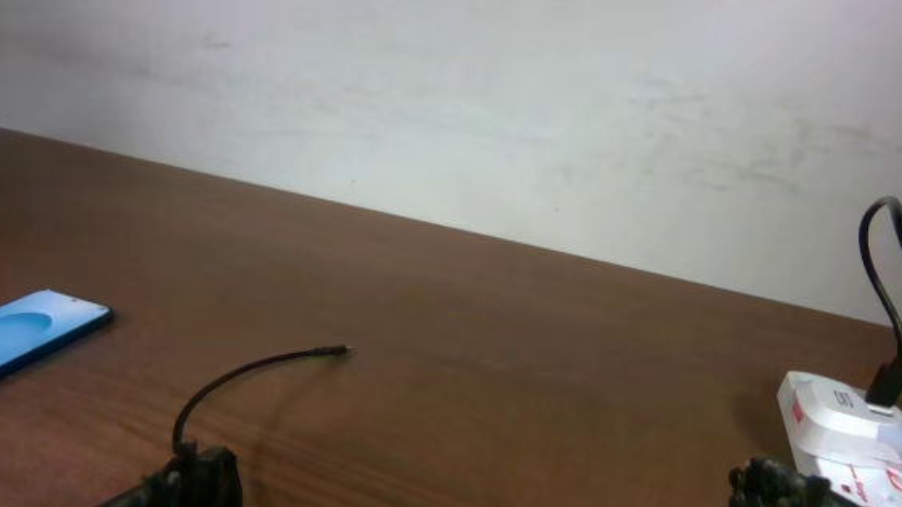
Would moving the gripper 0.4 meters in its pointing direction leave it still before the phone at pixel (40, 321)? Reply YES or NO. NO
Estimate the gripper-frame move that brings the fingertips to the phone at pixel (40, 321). 33.8 centimeters to the left / 11.1 centimeters down / 26.3 centimeters forward
